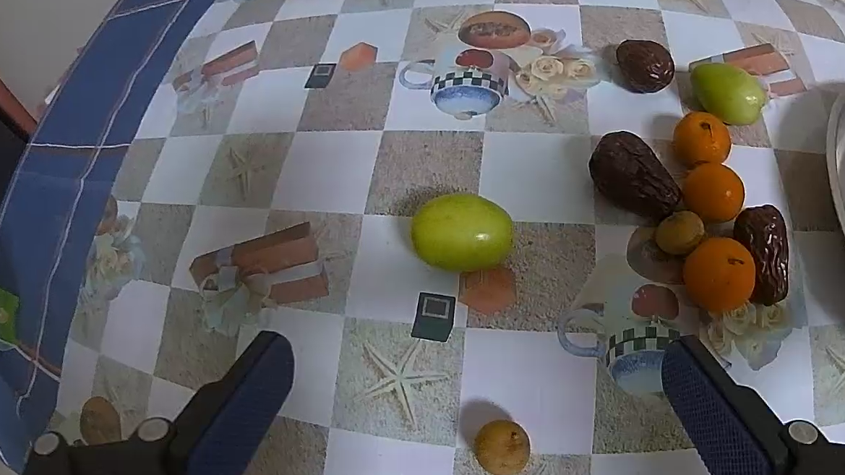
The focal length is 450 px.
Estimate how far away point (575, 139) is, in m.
0.271
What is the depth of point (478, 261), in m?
0.219
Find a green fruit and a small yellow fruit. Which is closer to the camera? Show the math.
Green fruit: at (460, 230), depth ≈ 21.3 cm
Small yellow fruit: at (500, 444), depth ≈ 17.6 cm
Depths: 17.6 < 21.3
Closer to the camera: small yellow fruit
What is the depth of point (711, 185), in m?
0.216
